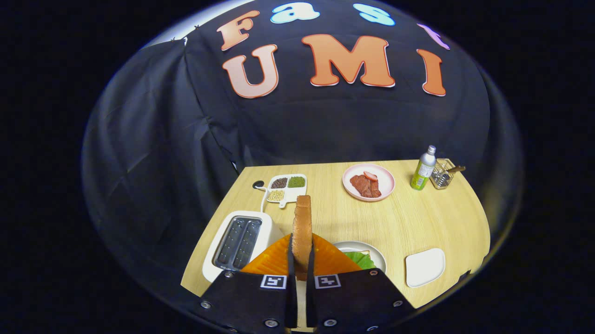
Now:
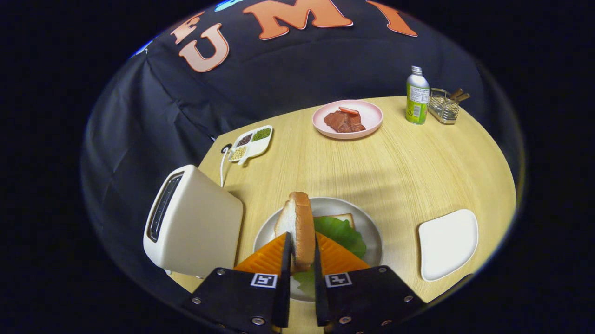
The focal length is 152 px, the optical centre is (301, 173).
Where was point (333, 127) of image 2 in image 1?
[358, 189]
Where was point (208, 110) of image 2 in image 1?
[236, 136]
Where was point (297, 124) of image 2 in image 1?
[327, 179]
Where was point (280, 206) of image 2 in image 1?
hidden
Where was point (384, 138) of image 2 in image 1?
[392, 201]
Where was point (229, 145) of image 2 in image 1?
[262, 183]
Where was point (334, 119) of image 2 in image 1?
[360, 183]
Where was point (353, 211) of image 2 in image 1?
[369, 249]
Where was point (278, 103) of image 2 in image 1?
[306, 149]
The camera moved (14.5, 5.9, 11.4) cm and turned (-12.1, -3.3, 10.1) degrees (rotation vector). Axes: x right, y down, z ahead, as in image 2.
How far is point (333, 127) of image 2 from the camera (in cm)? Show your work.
Same point in image 1: (358, 189)
Lens distortion: too large to triangulate
Depth: about 39.7 cm
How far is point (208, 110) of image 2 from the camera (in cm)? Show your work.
Same point in image 1: (236, 136)
Lens distortion: too large to triangulate
Depth: about 73.3 cm
